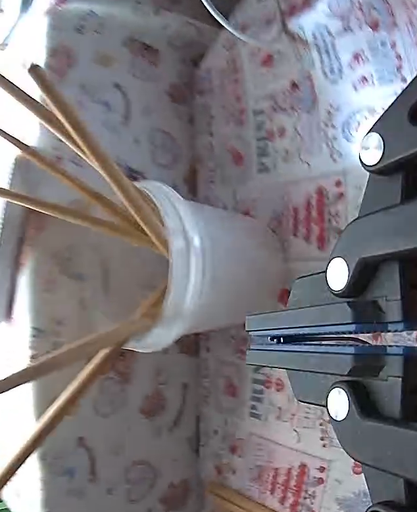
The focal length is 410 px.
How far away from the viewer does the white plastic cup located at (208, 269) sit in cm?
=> 20.8 cm.
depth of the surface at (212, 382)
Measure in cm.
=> 30.3 cm.
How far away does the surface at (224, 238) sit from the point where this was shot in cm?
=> 22.5 cm.
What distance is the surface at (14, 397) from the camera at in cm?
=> 24.3 cm.
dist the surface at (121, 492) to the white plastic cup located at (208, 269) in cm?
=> 18.0 cm.
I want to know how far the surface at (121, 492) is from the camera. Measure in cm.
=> 25.2 cm.
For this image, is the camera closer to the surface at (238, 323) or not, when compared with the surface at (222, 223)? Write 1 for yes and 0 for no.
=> 0
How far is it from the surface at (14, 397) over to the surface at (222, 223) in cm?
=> 18.2 cm.
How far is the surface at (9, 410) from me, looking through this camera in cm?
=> 25.2 cm.
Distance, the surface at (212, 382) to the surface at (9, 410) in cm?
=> 15.8 cm.
